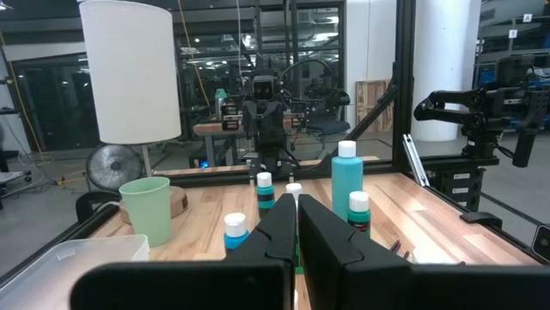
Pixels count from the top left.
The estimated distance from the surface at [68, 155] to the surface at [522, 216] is 5.76 m.
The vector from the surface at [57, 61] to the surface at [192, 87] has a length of 2.11 m.
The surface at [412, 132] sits 0.77 m from the camera.
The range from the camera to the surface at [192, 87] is 4.45 m.
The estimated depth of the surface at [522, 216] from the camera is 2.07 m.
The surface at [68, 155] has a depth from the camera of 4.46 m.
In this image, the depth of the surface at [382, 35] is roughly 4.56 m.
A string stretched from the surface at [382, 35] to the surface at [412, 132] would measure 4.48 m.
